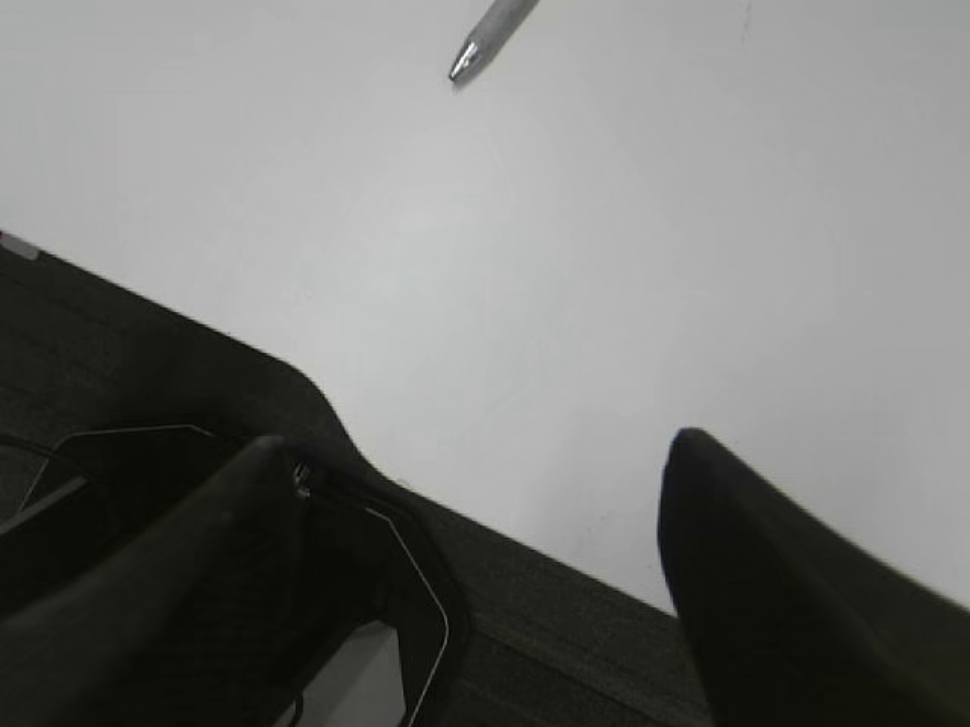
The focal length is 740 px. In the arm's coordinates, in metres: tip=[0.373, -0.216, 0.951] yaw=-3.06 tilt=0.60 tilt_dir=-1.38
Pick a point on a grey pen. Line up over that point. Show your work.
Grey pen: at (487, 38)
Spot straight below the gripper: (504, 473)
Gap right in the image ≈ -0.006 m
Gap up in the image ≈ 0.177 m
Image right, in the arm's axes = (cos(yaw), sin(yaw)) = (cos(-3.06), sin(-3.06)) = (-0.997, -0.082)
Image up, in the arm's axes = (-sin(yaw), cos(yaw)) = (0.082, -0.997)
Move = gap right * image right + gap up * image up = -0.006 * (-0.997, -0.082) + 0.177 * (0.082, -0.997) = (0.020, -0.176) m
Goal = tip + move = (0.373, -0.216) + (0.020, -0.176) = (0.393, -0.392) m
Length of the move = sqrt(0.020^2 + (-0.176)^2) = 0.177 m
Lined up to begin with (within 0.02 m)? 0.177 >= 0.02, so no
